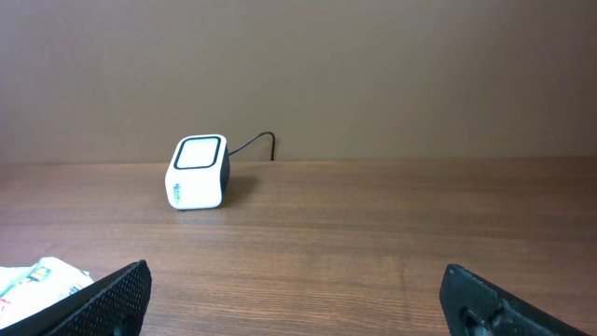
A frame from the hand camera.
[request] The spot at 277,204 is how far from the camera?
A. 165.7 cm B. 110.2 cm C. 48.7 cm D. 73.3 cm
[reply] C. 48.7 cm
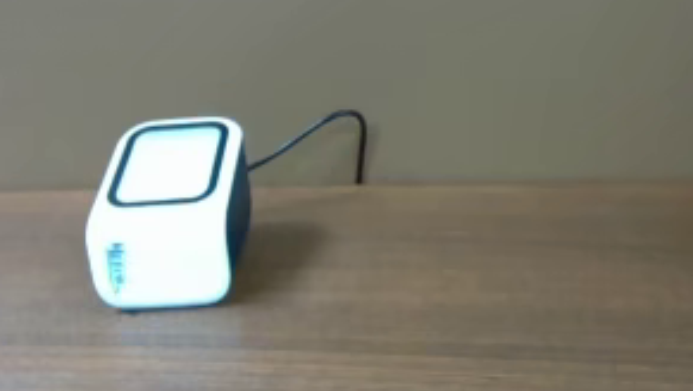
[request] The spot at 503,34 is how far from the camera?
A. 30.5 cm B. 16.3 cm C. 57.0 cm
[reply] C. 57.0 cm
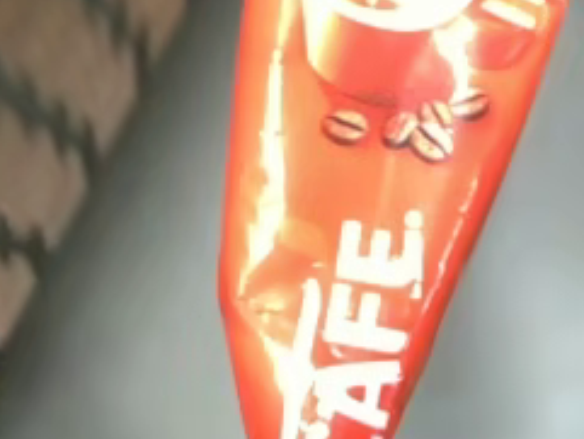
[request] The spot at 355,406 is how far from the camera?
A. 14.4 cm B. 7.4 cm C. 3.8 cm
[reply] B. 7.4 cm
